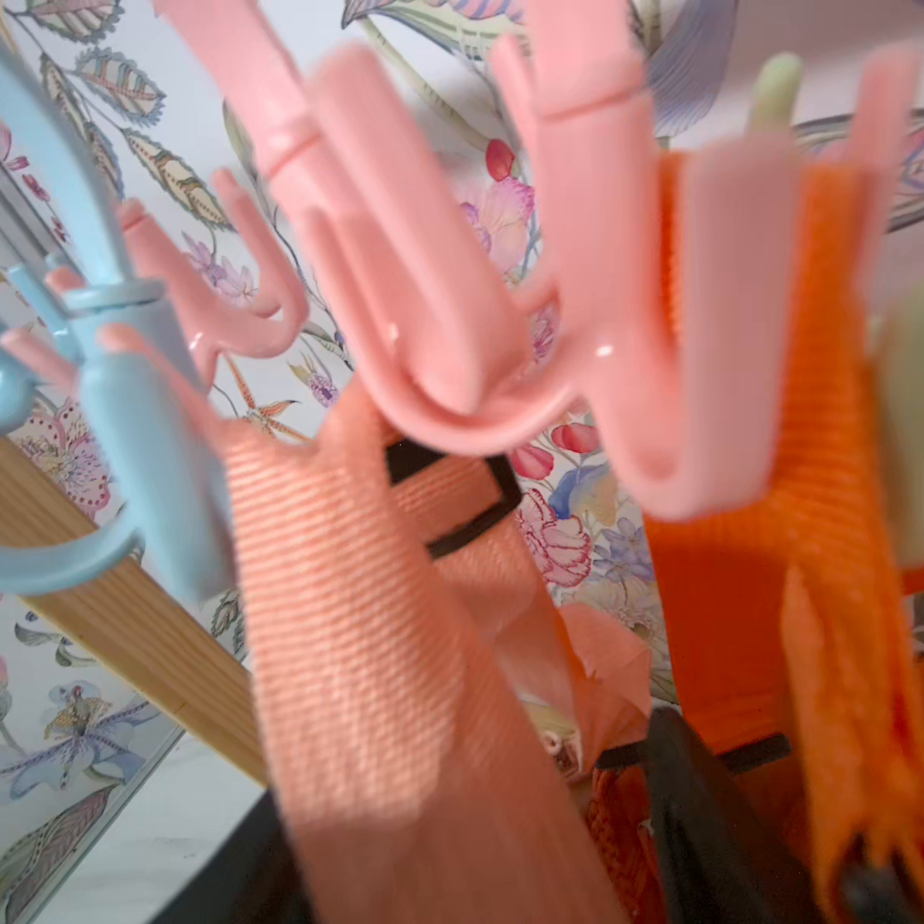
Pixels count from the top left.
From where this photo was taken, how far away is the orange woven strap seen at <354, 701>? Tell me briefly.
Roughly 59 millimetres.
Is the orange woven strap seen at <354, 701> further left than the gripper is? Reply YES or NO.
YES
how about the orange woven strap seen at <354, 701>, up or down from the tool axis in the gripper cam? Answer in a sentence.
It's up.
